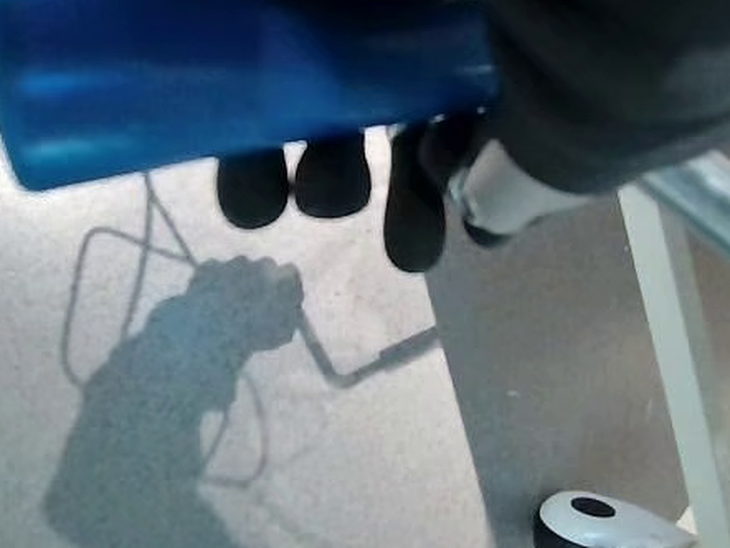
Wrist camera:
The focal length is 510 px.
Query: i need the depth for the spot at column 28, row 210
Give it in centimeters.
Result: About 37.0 centimeters
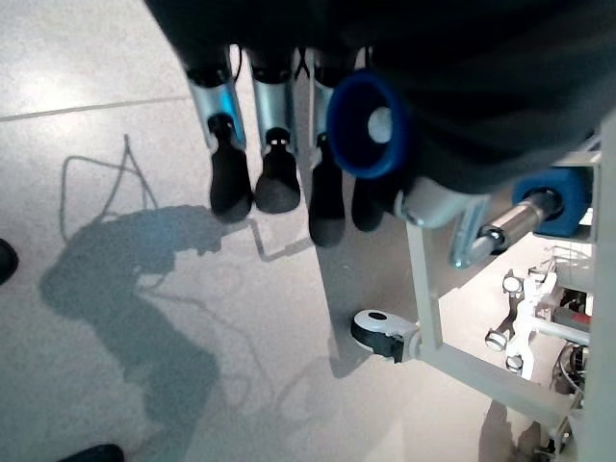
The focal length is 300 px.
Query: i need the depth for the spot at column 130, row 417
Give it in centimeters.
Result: About 46.4 centimeters
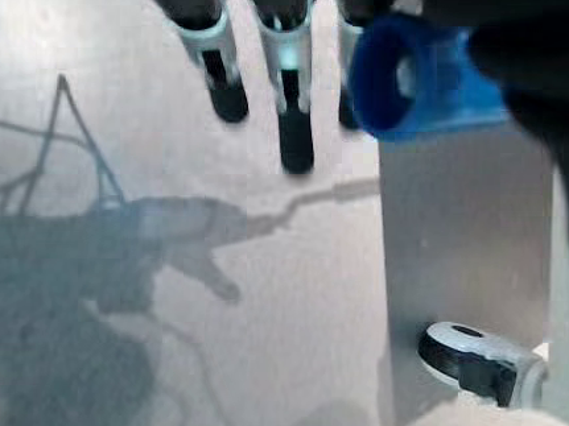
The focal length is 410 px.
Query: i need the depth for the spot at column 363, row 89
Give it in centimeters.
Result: About 11.9 centimeters
